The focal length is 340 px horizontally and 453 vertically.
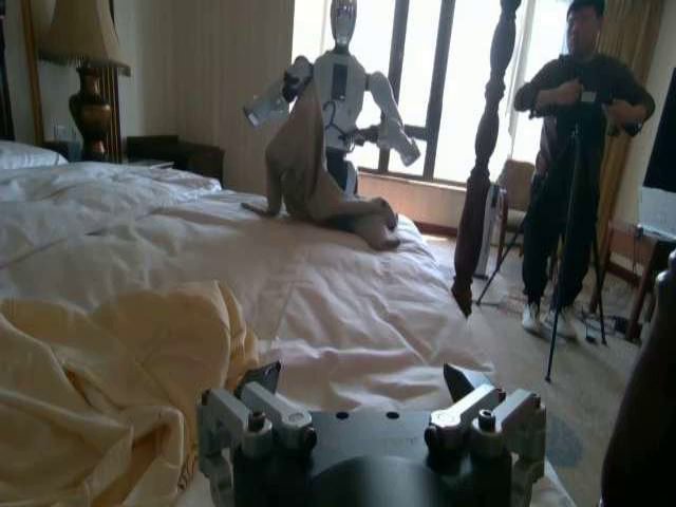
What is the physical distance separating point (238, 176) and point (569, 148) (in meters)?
2.870

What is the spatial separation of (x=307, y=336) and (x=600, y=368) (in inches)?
83.33

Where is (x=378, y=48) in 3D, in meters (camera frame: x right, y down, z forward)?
(0.474, -2.042, 4.394)

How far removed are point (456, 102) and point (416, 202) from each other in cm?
111.8

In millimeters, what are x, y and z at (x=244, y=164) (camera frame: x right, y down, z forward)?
(-997, -737, 3516)

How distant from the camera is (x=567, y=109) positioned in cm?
209.6

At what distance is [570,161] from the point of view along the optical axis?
2226 mm

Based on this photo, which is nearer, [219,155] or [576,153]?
[576,153]

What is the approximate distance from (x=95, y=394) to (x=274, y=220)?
1.015 meters

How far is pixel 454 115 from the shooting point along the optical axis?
14.891ft

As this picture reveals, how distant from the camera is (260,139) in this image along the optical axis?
3.482 metres

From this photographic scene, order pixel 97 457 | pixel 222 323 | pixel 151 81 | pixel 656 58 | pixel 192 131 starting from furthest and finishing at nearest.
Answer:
pixel 656 58 > pixel 192 131 > pixel 151 81 > pixel 222 323 > pixel 97 457

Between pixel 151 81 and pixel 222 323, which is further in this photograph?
pixel 151 81

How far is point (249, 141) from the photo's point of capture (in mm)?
3483

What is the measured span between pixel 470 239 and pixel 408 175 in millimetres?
3393

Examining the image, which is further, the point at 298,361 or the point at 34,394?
the point at 298,361

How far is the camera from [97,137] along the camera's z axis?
6.884 feet

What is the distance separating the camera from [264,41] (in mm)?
3361

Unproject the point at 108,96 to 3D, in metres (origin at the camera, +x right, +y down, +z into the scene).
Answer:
(-1.651, -0.867, 2.406)

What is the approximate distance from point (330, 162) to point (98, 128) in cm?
144.2

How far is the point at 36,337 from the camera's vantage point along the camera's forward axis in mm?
462

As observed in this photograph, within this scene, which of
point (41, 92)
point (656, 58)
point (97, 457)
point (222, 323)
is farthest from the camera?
point (656, 58)

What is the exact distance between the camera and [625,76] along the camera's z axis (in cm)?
204.5
